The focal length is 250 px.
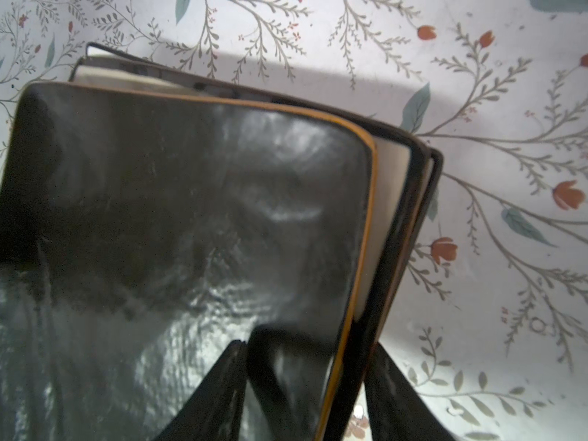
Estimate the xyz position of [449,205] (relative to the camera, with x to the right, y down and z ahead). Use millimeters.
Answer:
(76, -7, 116)

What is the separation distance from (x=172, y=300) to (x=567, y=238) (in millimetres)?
172

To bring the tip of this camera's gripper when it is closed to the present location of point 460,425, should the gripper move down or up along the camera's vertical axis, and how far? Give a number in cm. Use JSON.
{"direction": "down", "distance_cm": 3.9}

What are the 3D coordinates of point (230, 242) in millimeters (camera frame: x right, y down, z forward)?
(-25, 8, 101)

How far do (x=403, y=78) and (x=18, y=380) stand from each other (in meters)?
0.260

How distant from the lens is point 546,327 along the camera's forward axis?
10.1cm

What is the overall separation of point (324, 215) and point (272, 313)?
3.9 centimetres

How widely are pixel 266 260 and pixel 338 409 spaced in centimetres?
5.4

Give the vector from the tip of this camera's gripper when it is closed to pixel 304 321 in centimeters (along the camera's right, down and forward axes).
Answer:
(0.0, -1.5, -0.8)

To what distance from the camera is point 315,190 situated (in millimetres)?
87

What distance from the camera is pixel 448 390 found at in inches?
4.45

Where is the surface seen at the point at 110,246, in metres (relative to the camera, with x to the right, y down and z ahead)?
(-0.089, 0.012, 0.125)

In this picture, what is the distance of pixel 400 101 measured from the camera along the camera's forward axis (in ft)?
0.416

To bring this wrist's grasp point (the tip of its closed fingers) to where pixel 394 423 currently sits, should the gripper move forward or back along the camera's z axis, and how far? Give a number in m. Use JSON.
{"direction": "back", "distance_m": 0.029}

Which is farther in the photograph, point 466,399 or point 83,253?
point 83,253

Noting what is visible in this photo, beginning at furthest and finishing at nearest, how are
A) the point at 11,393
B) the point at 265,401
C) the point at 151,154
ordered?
the point at 11,393 > the point at 151,154 > the point at 265,401

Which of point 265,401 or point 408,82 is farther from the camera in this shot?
point 408,82

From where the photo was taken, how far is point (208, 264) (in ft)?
0.345

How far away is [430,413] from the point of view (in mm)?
61

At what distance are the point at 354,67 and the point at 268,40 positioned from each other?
0.199ft

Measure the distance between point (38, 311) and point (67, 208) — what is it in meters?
0.057

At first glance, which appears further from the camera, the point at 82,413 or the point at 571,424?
the point at 82,413

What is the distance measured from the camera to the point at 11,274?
15.0cm

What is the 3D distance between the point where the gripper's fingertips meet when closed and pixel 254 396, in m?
0.022

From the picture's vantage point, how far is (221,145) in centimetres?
10.1

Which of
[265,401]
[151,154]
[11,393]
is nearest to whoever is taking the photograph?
[265,401]

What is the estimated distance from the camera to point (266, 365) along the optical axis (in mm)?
92
